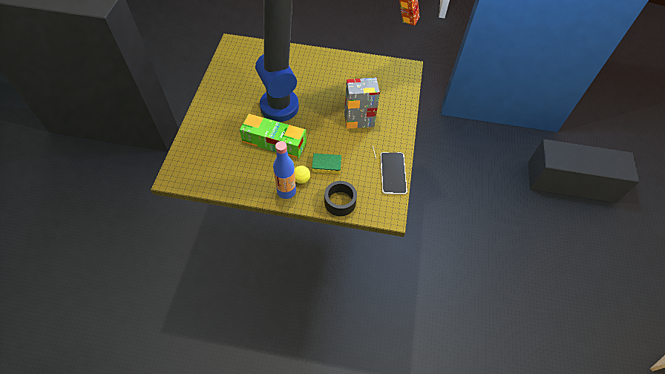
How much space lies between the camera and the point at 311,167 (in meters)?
1.472

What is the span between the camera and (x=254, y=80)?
1675 mm

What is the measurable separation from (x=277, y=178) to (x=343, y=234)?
3.518ft

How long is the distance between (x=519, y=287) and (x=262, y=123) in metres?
1.516

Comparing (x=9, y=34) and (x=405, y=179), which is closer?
(x=405, y=179)

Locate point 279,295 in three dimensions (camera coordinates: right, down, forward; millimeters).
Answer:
(-252, 517, 2156)

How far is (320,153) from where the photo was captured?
1.471m

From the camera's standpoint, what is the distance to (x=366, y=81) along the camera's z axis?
1450mm

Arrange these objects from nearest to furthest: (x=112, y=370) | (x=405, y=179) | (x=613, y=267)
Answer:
(x=405, y=179)
(x=112, y=370)
(x=613, y=267)

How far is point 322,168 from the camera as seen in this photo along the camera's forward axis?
1441 mm

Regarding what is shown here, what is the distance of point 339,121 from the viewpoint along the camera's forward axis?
1579 mm

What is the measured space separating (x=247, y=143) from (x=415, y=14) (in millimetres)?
700

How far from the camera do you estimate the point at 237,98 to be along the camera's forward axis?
1.626m

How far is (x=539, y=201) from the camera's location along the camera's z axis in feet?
8.099

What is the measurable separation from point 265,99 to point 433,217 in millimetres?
1216

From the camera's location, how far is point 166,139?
254.6cm

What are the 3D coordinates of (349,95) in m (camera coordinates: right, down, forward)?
(0.052, -0.287, 1.423)

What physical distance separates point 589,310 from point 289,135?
1.700m

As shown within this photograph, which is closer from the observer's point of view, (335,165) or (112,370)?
(335,165)

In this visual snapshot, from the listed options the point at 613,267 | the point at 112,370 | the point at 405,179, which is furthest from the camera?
the point at 613,267

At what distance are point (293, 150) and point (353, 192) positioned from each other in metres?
0.250

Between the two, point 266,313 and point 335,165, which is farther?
point 266,313

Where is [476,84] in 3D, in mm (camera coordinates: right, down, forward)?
(805, -573, 2530)
